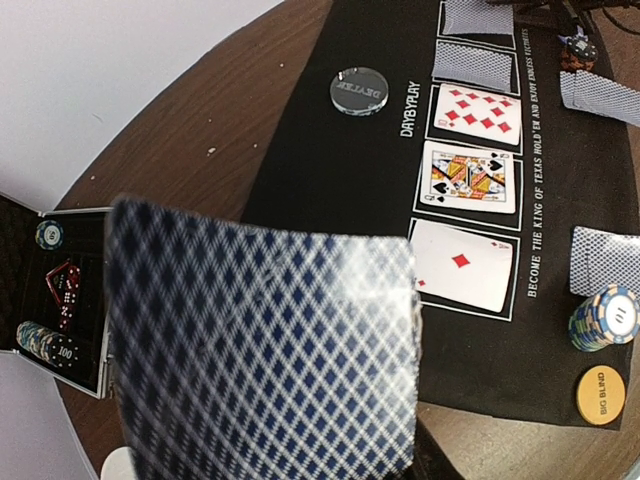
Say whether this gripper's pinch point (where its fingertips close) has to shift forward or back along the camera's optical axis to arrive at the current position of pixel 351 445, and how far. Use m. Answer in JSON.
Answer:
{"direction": "back", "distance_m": 0.036}

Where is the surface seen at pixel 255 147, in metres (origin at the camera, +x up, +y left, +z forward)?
(0.107, 0.078, 0.336)

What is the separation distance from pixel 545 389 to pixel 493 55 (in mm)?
332

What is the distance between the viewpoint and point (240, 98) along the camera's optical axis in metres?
0.366

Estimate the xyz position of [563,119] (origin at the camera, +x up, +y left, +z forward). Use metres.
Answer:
(0.133, -0.240, 0.270)

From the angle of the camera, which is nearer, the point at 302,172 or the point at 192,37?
the point at 302,172

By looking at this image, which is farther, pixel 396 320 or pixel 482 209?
pixel 482 209

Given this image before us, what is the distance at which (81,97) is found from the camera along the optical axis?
0.340 m

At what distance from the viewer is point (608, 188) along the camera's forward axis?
0.240m

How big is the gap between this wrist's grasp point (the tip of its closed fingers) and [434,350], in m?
0.163

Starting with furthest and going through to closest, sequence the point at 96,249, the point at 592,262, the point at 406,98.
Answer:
1. the point at 96,249
2. the point at 406,98
3. the point at 592,262

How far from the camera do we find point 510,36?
311 mm

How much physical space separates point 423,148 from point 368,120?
0.062 metres

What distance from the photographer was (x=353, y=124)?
0.314 m

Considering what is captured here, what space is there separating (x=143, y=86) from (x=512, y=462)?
1.993ft

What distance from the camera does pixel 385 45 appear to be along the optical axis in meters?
0.336

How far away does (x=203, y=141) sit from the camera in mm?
357

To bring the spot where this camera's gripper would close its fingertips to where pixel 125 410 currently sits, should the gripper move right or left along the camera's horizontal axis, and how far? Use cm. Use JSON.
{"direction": "left", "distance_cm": 3.2}

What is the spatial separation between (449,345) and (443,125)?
0.659 feet

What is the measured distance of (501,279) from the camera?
0.240m

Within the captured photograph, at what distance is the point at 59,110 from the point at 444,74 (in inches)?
19.23

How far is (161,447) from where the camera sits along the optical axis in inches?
1.68

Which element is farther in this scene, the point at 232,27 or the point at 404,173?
the point at 232,27

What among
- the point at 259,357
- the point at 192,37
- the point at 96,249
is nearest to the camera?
the point at 259,357

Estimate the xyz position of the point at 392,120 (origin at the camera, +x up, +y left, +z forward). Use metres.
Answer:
(0.127, -0.062, 0.309)

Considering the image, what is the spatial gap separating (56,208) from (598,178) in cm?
70.1

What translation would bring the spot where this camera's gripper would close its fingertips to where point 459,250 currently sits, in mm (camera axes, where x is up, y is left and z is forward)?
(52, -103, 162)
